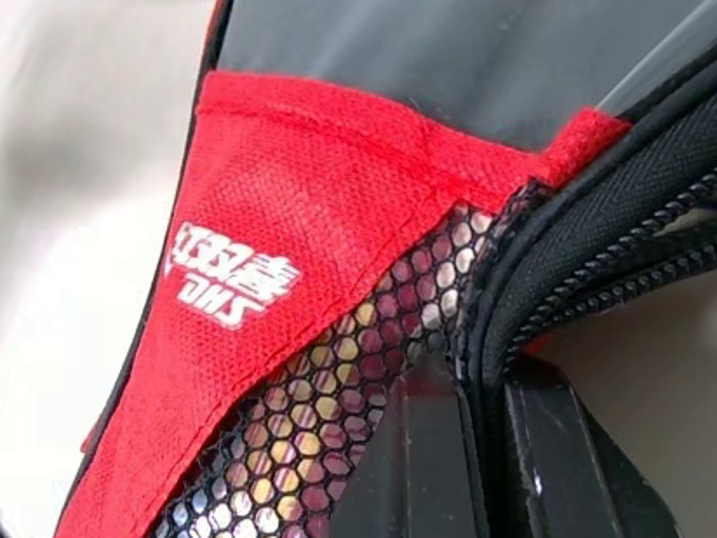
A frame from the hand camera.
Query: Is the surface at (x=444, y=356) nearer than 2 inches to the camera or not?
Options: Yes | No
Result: No
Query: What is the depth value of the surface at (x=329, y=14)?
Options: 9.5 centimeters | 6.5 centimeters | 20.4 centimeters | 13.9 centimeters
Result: 13.9 centimeters
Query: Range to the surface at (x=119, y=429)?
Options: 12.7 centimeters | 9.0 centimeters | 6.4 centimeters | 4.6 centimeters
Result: 12.7 centimeters
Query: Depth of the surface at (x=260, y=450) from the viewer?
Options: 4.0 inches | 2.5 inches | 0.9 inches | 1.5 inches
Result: 4.0 inches
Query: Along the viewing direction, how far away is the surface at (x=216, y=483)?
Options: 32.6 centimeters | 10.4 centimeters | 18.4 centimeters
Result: 10.4 centimeters
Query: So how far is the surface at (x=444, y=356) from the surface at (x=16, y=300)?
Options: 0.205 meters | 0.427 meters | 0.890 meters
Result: 0.205 meters
